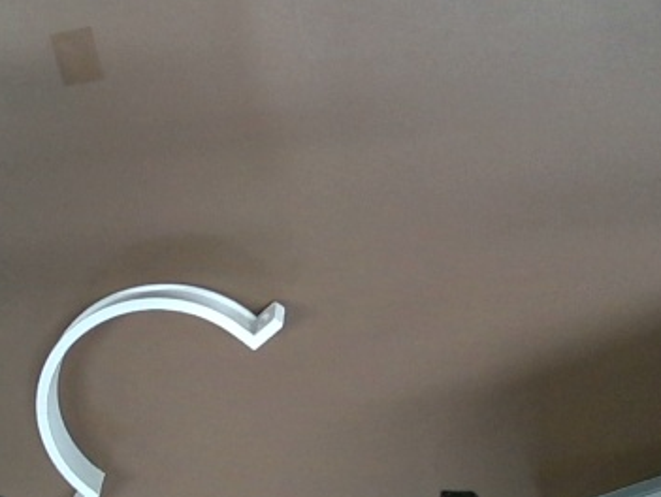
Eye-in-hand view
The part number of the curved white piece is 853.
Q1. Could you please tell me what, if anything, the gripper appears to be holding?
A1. Nothing that can be seen

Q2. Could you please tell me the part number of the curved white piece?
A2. 853

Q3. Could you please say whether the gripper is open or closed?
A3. I can't tell from this photo, because the gripper's jaws aren't clearly in view.

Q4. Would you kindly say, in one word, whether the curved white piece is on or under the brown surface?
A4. On

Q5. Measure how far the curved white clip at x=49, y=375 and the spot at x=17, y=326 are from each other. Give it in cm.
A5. approximately 3.8 centimeters

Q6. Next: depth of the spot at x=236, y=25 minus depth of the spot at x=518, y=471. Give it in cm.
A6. approximately -11.5 centimeters

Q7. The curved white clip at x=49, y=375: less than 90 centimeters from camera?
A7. yes

